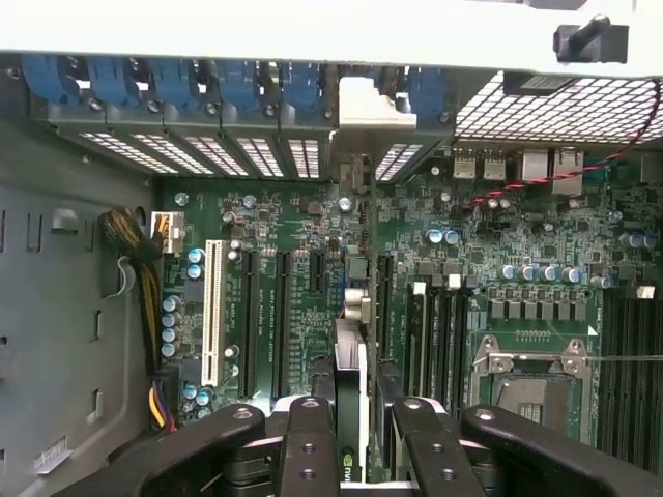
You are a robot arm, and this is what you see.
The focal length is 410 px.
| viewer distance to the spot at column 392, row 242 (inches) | 9.9 |
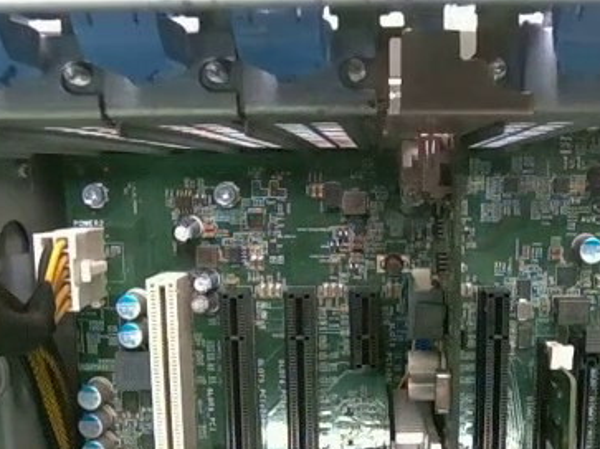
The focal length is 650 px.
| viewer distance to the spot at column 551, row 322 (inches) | 7.8 |
